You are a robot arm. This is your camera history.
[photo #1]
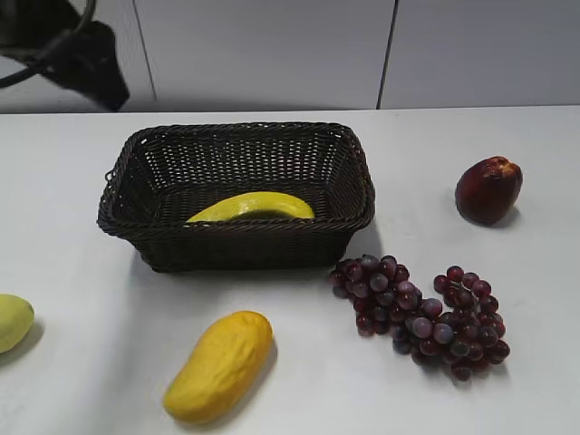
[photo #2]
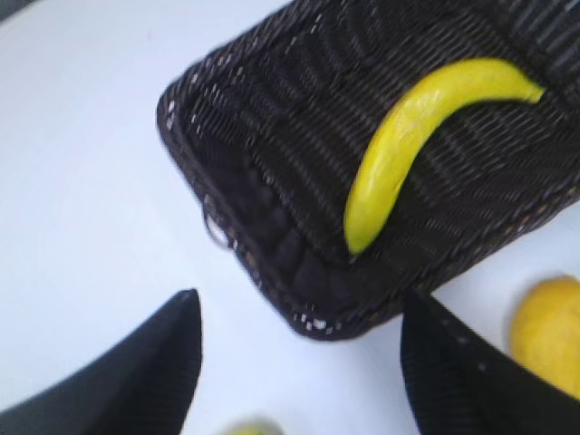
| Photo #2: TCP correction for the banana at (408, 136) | 7.5 cm right / 1.1 cm up |
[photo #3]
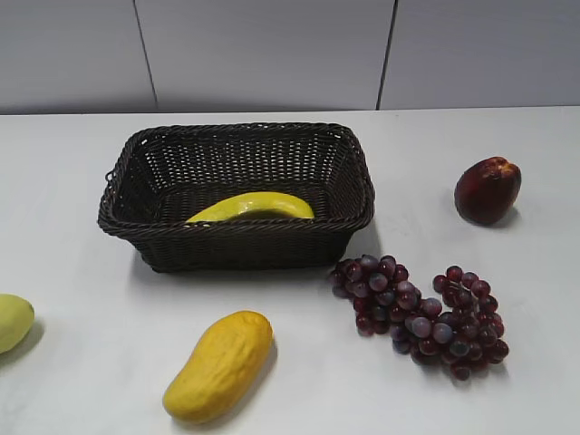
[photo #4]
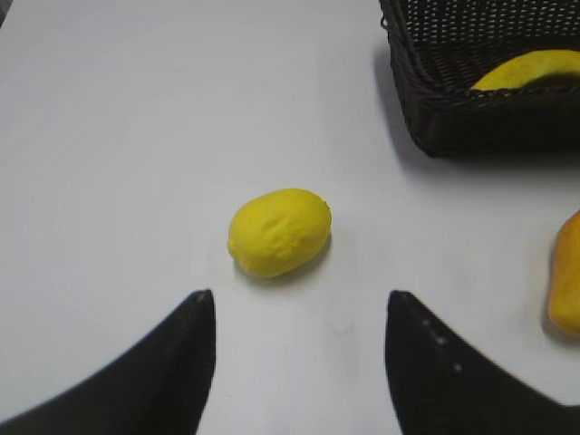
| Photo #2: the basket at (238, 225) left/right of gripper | left |
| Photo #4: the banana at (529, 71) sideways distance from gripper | 21.1 cm right |
